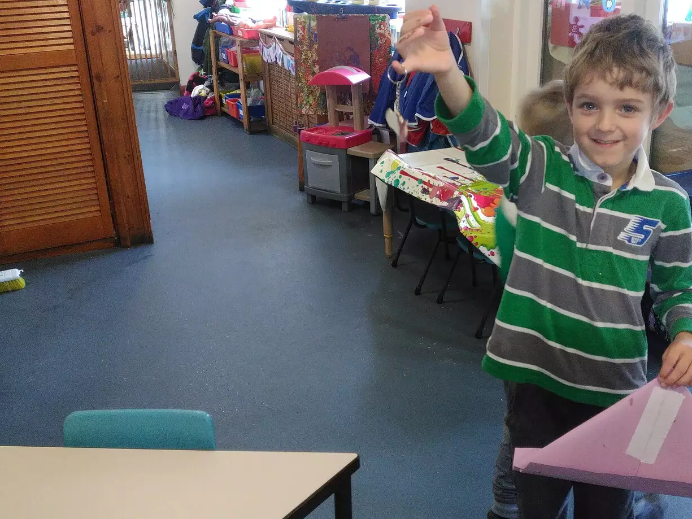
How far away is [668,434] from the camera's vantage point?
115 cm

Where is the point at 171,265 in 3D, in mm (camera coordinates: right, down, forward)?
(-926, 32, 4019)

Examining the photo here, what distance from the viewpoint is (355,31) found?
4619 mm

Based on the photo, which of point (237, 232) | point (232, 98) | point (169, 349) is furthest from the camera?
point (232, 98)

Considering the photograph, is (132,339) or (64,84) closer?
(132,339)

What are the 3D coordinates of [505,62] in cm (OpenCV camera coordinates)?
(82, -101, 377)

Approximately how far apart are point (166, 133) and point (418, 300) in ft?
13.8

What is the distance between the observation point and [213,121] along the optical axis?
740cm

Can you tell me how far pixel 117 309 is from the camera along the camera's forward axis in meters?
3.54

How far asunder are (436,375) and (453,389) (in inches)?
4.8

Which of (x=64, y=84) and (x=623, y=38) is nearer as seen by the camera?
(x=623, y=38)

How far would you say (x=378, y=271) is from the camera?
3810 millimetres

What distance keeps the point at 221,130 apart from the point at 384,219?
11.9 feet

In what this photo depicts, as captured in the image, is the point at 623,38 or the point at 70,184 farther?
the point at 70,184

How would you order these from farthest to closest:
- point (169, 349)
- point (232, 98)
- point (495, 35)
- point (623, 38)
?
1. point (232, 98)
2. point (495, 35)
3. point (169, 349)
4. point (623, 38)

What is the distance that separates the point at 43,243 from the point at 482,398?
2.69m

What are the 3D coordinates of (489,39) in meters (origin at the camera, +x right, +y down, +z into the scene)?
(0.74, -1.13, 3.77)

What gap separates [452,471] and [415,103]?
2.23 meters

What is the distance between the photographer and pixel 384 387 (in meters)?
2.78

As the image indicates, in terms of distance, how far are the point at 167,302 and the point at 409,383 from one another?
1369 mm

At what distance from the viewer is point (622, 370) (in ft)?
4.48

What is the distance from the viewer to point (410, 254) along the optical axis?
403 cm

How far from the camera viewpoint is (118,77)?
157 inches
